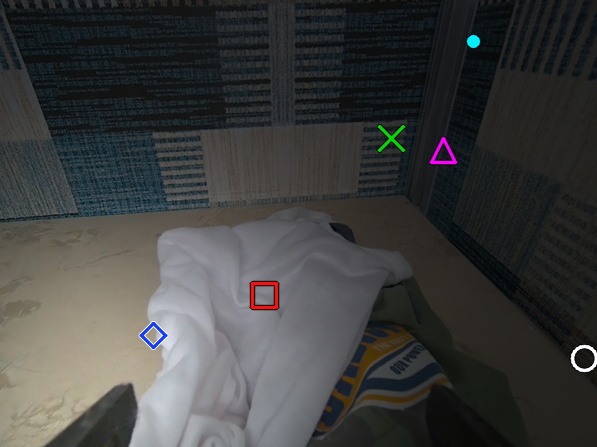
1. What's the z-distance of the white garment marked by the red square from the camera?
214 millimeters
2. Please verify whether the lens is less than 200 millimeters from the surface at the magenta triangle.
No
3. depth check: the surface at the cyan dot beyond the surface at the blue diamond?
Yes
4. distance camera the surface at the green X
504 millimeters
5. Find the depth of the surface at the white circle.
298 millimeters
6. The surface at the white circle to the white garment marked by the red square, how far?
315 millimeters
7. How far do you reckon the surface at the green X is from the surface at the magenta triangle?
80 millimeters
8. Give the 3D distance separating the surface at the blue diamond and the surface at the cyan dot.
498 millimeters
